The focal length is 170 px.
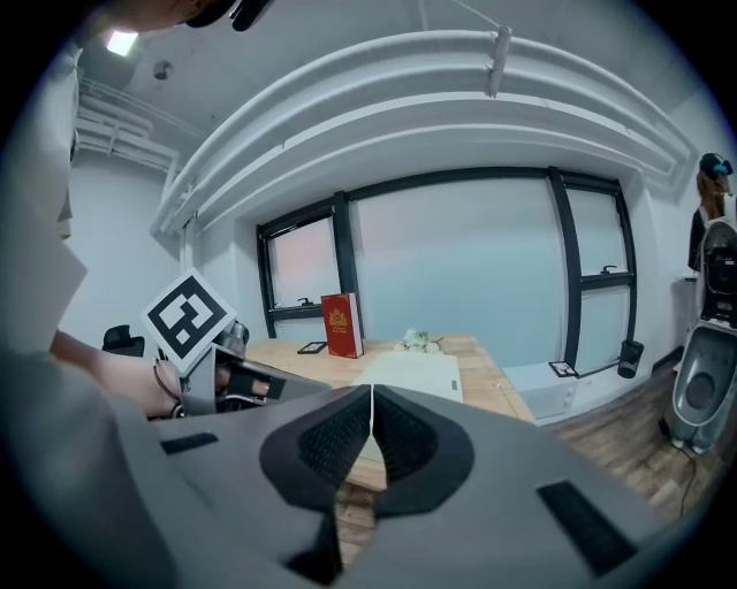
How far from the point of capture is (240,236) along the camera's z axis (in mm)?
1292

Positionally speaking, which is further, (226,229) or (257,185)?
(226,229)

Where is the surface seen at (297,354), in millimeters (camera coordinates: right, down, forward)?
(-367, 277, 805)

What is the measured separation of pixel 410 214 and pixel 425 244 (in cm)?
24.5

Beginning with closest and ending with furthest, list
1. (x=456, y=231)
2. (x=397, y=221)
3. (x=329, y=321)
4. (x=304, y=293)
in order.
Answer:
1. (x=329, y=321)
2. (x=456, y=231)
3. (x=397, y=221)
4. (x=304, y=293)

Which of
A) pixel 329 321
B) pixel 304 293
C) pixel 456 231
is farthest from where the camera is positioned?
pixel 304 293

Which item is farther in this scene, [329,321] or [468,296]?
[468,296]

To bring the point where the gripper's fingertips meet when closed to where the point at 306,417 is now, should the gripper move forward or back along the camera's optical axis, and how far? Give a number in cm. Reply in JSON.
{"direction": "back", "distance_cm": 4.0}

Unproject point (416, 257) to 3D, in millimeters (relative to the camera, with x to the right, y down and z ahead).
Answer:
(310, -294, 1174)

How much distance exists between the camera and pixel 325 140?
33.85 inches

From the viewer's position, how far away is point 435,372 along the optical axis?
0.390 m

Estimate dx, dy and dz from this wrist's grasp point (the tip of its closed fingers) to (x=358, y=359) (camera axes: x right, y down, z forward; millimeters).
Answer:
(-45, 190, 570)

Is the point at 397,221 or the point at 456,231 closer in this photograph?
the point at 456,231

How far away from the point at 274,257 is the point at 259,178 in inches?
27.79

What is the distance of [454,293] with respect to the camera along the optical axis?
1124 mm

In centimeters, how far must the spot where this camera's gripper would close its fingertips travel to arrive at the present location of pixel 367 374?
34.8

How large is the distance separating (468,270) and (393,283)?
0.526 metres

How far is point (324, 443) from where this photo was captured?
0.064 m

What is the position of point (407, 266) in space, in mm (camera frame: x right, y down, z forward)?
(248, -232, 1200)

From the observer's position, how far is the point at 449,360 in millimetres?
440

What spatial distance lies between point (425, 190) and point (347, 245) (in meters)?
0.699

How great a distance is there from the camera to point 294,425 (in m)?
0.059

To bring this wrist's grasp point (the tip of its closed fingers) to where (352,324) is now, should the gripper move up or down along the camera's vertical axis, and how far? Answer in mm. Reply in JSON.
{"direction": "down", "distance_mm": 48}

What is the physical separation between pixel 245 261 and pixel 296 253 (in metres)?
0.485

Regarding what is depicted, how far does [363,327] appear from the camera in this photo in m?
1.351

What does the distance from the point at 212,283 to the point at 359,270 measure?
1.532 metres

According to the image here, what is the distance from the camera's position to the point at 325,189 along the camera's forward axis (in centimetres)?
112.8
